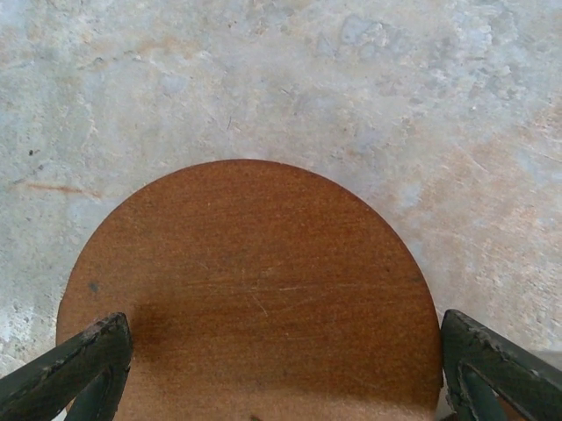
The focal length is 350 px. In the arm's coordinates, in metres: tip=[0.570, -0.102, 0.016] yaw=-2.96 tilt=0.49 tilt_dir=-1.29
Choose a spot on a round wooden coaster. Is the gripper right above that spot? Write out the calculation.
Round wooden coaster: pixel (255, 281)
Where the gripper would land: (284, 330)
Offset right in the picture ~ -0.008 m
Offset up in the picture ~ 0.014 m
Picture right, in the arm's axes = (cos(yaw), sin(yaw)) = (cos(-2.96), sin(-2.96)) = (-0.984, -0.181)
Picture up, in the arm's axes = (-sin(yaw), cos(yaw)) = (0.181, -0.984)
Move = offset right * picture right + offset up * picture up = -0.008 * (-0.984, -0.181) + 0.014 * (0.181, -0.984) = (0.010, -0.012) m
Goal = tip + move = (0.570, -0.102) + (0.010, -0.012) = (0.580, -0.114) m
Length of the move = sqrt(0.010**2 + (-0.012)**2) = 0.016 m
Lined up (within 0.02 m)? 0.016 < 0.02, so yes
